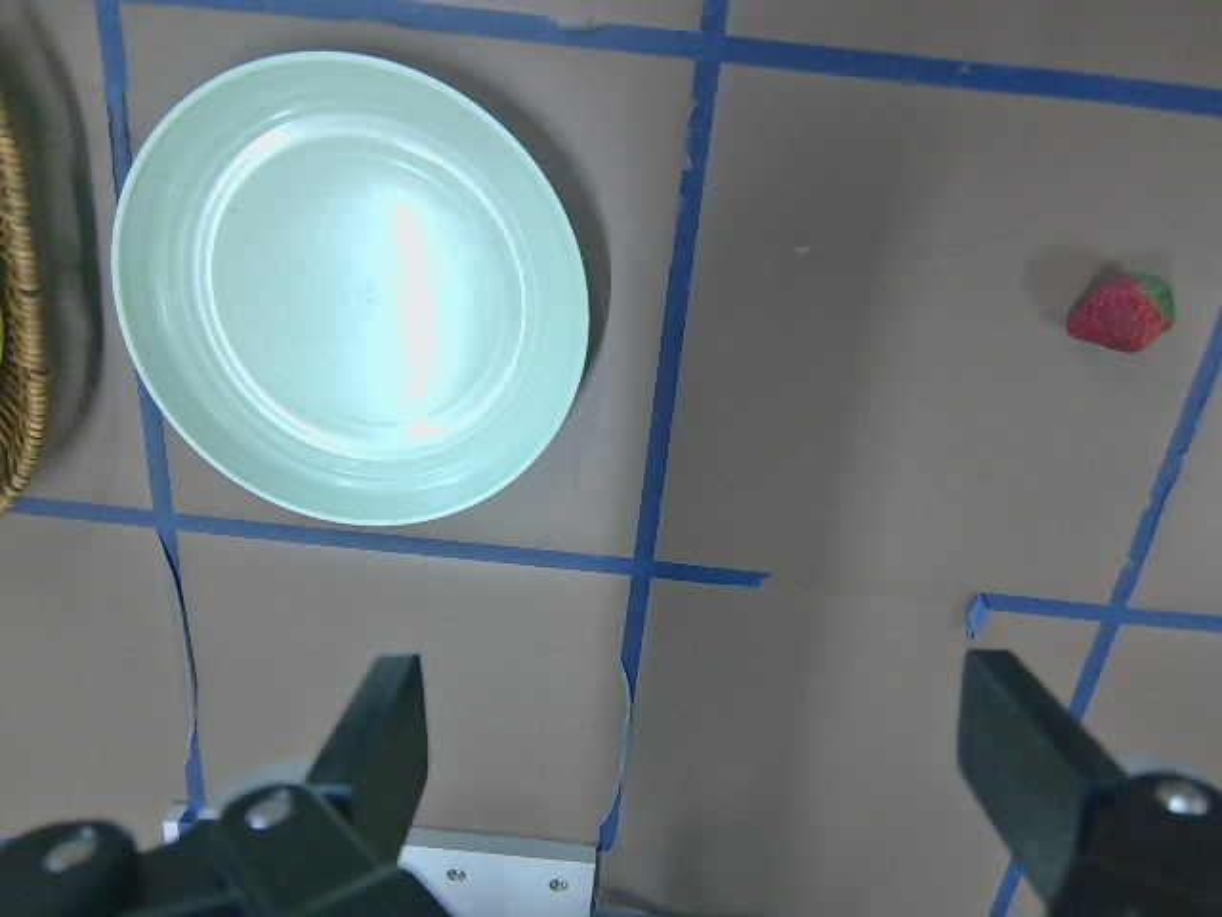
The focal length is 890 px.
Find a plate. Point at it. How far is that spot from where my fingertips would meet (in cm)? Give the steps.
Where the fingertips would meet: at (690, 673), depth ≈ 15.9 cm
Plate: at (350, 276), depth ≈ 38.0 cm
Forward = object depth − fingertip depth = 38.0 − 15.9 = 22.1 cm
Right of the fingertips ≈ -12.9 cm
Down from the fingertips ≈ -11.5 cm
Total distance = √(forward² + right² + down²) = √(22.1² + (-12.9)² + (-11.5)²) = 28.1 cm
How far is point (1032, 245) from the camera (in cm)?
37.5
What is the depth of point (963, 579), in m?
0.441
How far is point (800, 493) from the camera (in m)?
0.424
